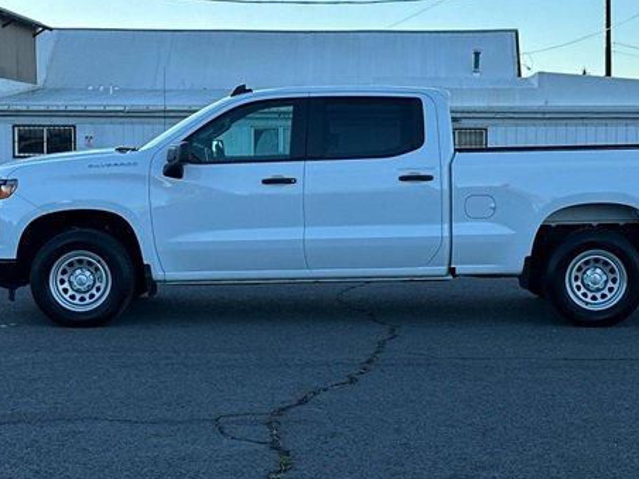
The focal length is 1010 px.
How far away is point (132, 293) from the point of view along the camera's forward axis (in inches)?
357

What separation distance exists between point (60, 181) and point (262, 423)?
3.83m

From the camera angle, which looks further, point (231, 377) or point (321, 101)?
point (321, 101)

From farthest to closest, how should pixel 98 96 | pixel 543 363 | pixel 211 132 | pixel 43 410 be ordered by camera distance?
1. pixel 98 96
2. pixel 211 132
3. pixel 543 363
4. pixel 43 410

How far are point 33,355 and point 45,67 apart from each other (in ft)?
115

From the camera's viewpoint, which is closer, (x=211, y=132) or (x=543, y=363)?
(x=543, y=363)

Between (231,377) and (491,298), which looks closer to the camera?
(231,377)

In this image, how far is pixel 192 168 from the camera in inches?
348

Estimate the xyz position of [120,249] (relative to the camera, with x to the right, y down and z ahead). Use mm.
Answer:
(-1738, 85, 8945)

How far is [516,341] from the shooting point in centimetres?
843

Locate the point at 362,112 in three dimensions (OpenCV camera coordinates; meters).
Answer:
(0.39, -1.14, 9.03)

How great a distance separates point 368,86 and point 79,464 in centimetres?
503

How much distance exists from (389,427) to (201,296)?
5.30m

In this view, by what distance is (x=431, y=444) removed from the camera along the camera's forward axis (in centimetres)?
552

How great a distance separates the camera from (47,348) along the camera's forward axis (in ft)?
26.7

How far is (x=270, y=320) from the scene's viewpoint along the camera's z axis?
945 centimetres

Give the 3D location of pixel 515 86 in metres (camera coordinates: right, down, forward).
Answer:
(6.58, -5.13, 33.78)

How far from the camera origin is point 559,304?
901 cm

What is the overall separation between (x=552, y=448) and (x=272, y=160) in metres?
4.25

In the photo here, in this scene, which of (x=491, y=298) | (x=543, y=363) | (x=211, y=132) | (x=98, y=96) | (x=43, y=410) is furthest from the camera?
(x=98, y=96)

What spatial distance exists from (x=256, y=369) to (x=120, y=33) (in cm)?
3660

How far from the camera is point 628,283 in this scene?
354 inches

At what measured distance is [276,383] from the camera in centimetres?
693
